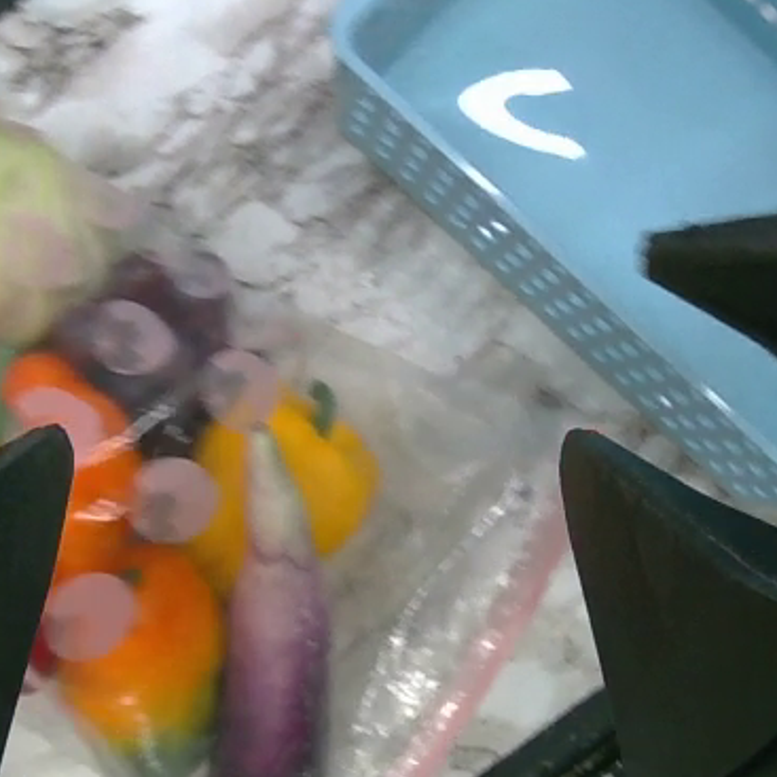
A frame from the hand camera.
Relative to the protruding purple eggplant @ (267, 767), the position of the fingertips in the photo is higher.
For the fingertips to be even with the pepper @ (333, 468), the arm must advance 7.9 centimeters.
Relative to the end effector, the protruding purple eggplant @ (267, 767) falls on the left.
